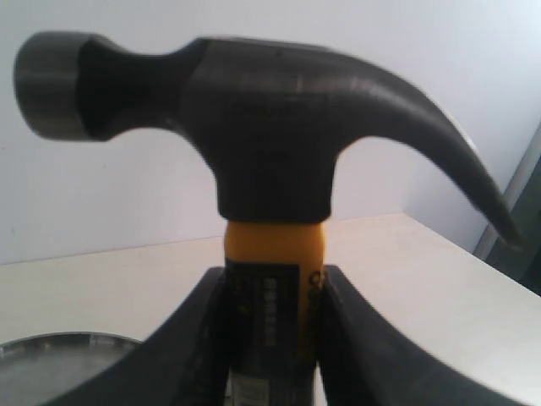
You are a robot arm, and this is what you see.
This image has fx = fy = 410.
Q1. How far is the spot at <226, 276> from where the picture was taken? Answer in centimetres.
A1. 9.8

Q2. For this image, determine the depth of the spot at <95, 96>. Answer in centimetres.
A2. 7.9

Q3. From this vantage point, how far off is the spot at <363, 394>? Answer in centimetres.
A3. 6.3

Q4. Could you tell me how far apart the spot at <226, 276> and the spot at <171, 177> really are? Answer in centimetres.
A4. 47.6

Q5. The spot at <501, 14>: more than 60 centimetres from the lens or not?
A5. Yes

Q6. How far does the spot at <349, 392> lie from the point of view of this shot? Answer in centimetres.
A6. 7.4

